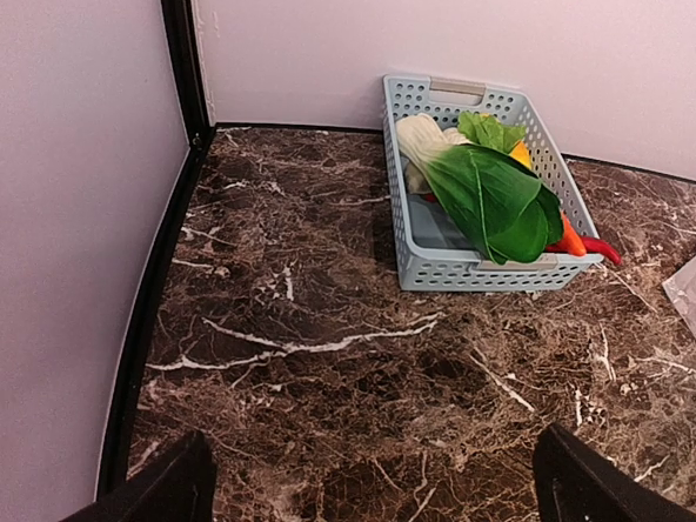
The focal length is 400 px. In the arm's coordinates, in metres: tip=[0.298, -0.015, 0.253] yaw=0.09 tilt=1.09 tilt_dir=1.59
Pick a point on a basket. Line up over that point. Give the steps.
Basket: pixel (437, 260)
Where the gripper would land: (335, 495)
Gap right in the image ≈ 0.076 m
Gap up in the image ≈ 0.180 m
Image right, in the arm's axes = (cos(yaw), sin(yaw)) = (cos(0.09), sin(0.09)) = (0.996, 0.090)
Image up, in the arm's axes = (-sin(yaw), cos(yaw)) = (-0.090, 0.996)
Move = gap right × image right + gap up × image up = 0.076 × (0.996, 0.090) + 0.180 × (-0.090, 0.996) = (0.059, 0.186) m
Goal = tip + move = (0.298, -0.015) + (0.059, 0.186) = (0.357, 0.171) m
Length of the move = √(0.059² + 0.186²) = 0.195 m
Lined up already (within 0.02 m)? 0.195 ≥ 0.02, so no
